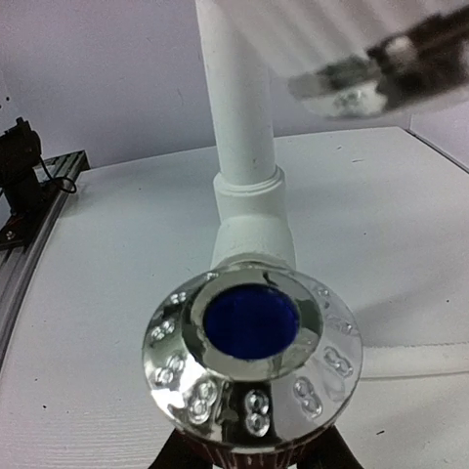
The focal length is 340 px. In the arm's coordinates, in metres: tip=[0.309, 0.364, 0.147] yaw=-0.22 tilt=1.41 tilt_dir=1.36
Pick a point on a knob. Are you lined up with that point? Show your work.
Knob: pixel (253, 352)
Where the gripper would land if lowered vertically: (263, 403)
Offset right in the picture ≈ -0.001 m
Offset up in the picture ≈ -0.009 m, ignoring height (the point only appears above the landing spot because of the viewpoint)
Picture right, in the arm's axes = (cos(yaw), sin(yaw)) = (cos(-0.22), sin(-0.22)) = (0.976, -0.218)
Picture up, in the arm's axes = (-sin(yaw), cos(yaw)) = (0.218, 0.976)
Move = offset right × picture right + offset up × picture up = -0.001 × (0.976, -0.218) + (-0.009) × (0.218, 0.976) = (-0.003, -0.009) m
Goal = tip + move = (0.309, 0.364) + (-0.003, -0.009) = (0.306, 0.355) m
Distance to move = √((-0.003)² + (-0.009)²) = 0.009 m
Lined up (within 0.02 m)? 0.009 < 0.02, so yes
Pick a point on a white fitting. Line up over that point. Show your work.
White fitting: pixel (248, 220)
Where the gripper would land if lowered vertically: (263, 403)
Offset right in the picture ≈ -0.005 m
Offset up in the picture ≈ 0.079 m
Picture right, in the arm's axes = (cos(yaw), sin(yaw)) = (cos(-0.22), sin(-0.22)) = (0.976, -0.218)
Picture up, in the arm's axes = (-sin(yaw), cos(yaw)) = (0.218, 0.976)
Move = offset right × picture right + offset up × picture up = -0.005 × (0.976, -0.218) + 0.079 × (0.218, 0.976) = (0.012, 0.078) m
Goal = tip + move = (0.309, 0.364) + (0.012, 0.078) = (0.321, 0.442) m
Distance to move = √(0.012² + 0.078²) = 0.079 m
Lined up before moving (within 0.02 m)? 0.079 ≥ 0.02, so no
